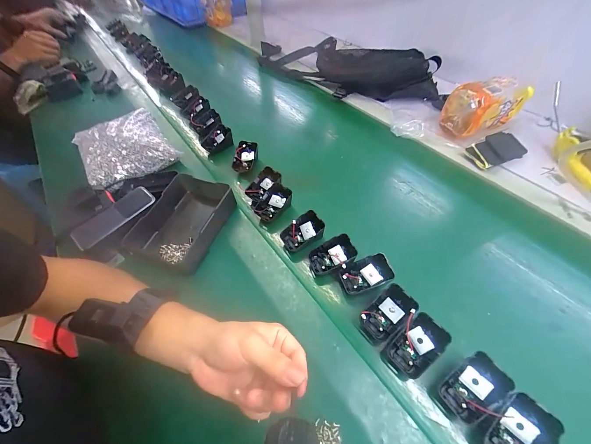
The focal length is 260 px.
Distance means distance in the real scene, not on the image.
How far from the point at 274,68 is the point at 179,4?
59.5 centimetres

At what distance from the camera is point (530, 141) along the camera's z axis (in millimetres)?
524

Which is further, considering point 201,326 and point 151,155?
point 151,155

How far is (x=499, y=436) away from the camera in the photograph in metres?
0.267

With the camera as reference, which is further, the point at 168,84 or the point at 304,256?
the point at 168,84

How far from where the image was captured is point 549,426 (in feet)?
0.825

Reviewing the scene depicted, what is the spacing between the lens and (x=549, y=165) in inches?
19.42

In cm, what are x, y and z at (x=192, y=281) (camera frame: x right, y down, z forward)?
(-16.0, 9.1, 40.0)

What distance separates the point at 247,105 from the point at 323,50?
1.499 feet

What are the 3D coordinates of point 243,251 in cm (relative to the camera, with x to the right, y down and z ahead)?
(-8.5, 4.9, 42.3)

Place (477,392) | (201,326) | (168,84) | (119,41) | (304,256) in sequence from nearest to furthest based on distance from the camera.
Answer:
(201,326) < (477,392) < (304,256) < (168,84) < (119,41)

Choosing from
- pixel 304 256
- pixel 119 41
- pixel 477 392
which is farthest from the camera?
pixel 119 41

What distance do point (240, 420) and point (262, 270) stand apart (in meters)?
0.188

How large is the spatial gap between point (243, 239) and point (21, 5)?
0.950 m

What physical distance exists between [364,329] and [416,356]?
0.066m

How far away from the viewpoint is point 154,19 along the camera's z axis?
119.3 centimetres

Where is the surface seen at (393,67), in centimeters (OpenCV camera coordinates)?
(24.4, -38.6, 64.6)

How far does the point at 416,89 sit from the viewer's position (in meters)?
0.646

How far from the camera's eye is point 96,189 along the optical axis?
455 mm

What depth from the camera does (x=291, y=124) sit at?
1.044 m

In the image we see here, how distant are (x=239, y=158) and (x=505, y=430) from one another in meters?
0.553

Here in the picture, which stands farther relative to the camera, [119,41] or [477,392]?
[119,41]

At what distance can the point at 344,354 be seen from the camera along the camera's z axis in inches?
12.89
